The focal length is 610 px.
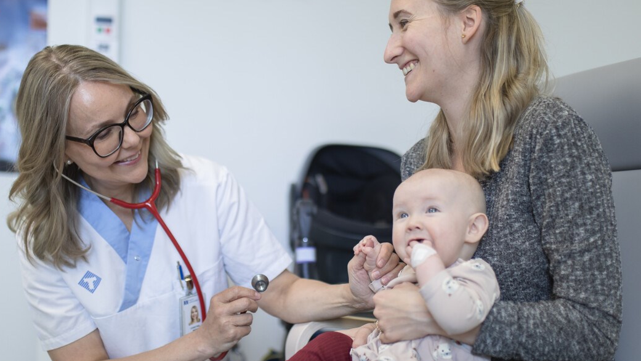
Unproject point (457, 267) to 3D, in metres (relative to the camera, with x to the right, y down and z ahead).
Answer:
(0.23, 0.15, 1.03)

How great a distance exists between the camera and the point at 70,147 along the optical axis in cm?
143

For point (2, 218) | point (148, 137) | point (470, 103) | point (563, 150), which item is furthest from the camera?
point (2, 218)

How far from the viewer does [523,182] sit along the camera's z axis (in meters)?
1.12

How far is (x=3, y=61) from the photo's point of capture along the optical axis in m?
2.55

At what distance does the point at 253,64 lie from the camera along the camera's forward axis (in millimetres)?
2678

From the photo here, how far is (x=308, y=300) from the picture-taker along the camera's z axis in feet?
4.84

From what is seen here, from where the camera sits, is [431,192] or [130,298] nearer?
[431,192]

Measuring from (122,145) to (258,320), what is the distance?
56.0 inches

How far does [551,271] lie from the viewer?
107cm

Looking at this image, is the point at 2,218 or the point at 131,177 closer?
the point at 131,177

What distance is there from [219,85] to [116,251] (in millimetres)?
1298

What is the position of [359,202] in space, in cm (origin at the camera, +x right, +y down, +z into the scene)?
(17, 10, 266)

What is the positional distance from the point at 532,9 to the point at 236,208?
1561 mm

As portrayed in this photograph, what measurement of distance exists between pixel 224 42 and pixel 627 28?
1.59 meters

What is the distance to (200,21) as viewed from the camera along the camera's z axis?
2.63m

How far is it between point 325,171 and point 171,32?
89 cm

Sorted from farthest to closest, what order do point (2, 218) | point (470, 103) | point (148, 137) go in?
point (2, 218)
point (148, 137)
point (470, 103)

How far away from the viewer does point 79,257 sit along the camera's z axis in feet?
4.77

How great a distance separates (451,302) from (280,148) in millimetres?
1827

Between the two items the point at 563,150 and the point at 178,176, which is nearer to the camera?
the point at 563,150

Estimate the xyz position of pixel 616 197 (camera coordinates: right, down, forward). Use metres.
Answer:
(0.65, 0.04, 1.33)

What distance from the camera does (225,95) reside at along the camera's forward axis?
266 cm
